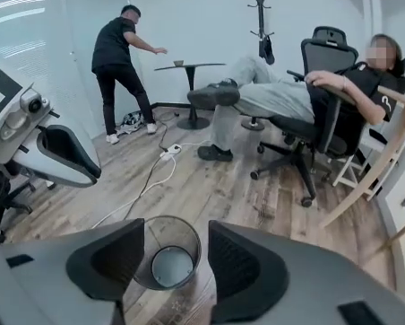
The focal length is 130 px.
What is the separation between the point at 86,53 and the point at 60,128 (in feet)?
6.688

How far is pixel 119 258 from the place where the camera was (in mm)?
60

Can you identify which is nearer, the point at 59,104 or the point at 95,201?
the point at 95,201

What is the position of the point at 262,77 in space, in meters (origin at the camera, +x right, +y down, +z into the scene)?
(0.430, -0.575, 0.829)

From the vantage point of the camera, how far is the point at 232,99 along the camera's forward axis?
68.7cm

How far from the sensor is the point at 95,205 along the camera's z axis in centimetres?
73.6

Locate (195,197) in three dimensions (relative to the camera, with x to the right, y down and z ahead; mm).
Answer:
(-46, 222, 858)

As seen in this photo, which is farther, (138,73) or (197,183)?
(138,73)

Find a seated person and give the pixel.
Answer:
(311, 93)

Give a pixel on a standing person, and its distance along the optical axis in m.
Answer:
(124, 56), 0.986 m

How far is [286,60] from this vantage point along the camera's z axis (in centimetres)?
129.7

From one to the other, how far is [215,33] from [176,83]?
1.023 meters

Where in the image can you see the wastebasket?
(158, 245)

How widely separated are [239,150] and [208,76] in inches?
52.07

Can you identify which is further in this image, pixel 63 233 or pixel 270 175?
pixel 270 175

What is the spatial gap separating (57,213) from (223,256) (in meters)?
1.226

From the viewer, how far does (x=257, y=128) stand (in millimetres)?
1623

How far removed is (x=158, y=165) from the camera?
3.558ft

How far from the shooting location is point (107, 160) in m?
1.121

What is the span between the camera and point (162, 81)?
2.158 m
